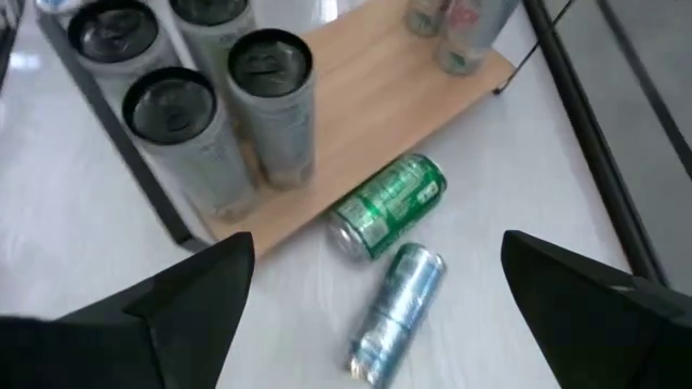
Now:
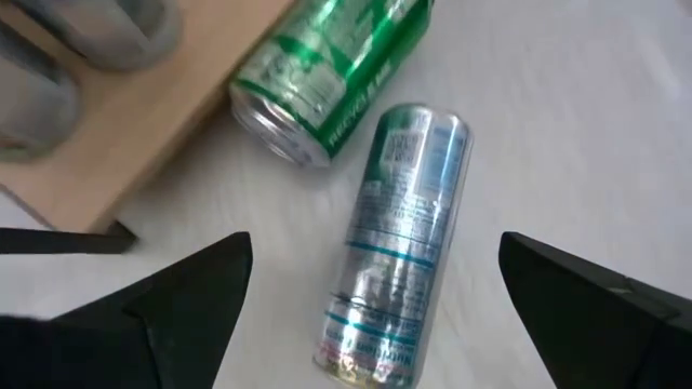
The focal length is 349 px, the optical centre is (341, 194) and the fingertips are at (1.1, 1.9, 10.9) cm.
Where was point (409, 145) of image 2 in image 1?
[412, 266]
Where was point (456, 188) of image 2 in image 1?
[431, 296]
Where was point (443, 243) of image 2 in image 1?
[418, 322]
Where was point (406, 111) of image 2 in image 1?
[415, 248]
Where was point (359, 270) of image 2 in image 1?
[372, 323]
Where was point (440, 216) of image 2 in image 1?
[420, 308]
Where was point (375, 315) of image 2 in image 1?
[376, 348]
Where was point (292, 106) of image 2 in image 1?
[362, 234]
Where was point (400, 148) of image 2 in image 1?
[407, 266]
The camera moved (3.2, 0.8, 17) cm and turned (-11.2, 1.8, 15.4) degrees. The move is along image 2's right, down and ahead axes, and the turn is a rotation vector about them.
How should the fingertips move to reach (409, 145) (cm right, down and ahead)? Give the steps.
Same point in image 1: (412, 266)
Lens distortion: small
With the camera's turn undone = (412, 266) rotated by (11.2, -1.8, -15.4) degrees = (407, 178)
Disparity in y = 178 - 145 = 33 px
Pixels from centre = 178 - 194 = -16 px
Depth = (focal length * move down - pixels from centre * move ahead) / disparity = (349 * 0.8 - (-16) * 17) / 33 = (279.2 - (-272)) / 33 = 551.2 / 33 = 16.7 cm
Right of the camera = (x - centre x) * depth / focal length = (409 - 341) * 16.7 / 349 = 3.3 cm
Down from the camera = (y - centre y) * depth / focal length = (145 - 194) * 16.7 / 349 = -2.3 cm
From the fingertips = (right, down, depth) - fingertips = (3.3, -2.3, 16.7) - (1.1, 1.9, 10.9) = (2.2, -4.2, 5.8) cm
Between the fingers? no
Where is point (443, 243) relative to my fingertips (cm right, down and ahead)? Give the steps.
Same point in image 1: (418, 322)
Lens distortion: small, but the parallax is too slight for a reliable depth
Depth ~ 17.0 cm
Right of the camera = (x - centre x) * depth / focal length = (443 - 341) * 17.0 / 349 = 5.0 cm
Down from the camera = (y - centre y) * depth / focal length = (243 - 194) * 17.0 / 349 = 2.4 cm
From the fingertips = (right, down, depth) - fingertips = (5.0, 2.4, 17.0) - (1.1, 1.9, 10.9) = (3.9, 0.5, 6.1) cm
Between the fingers? no
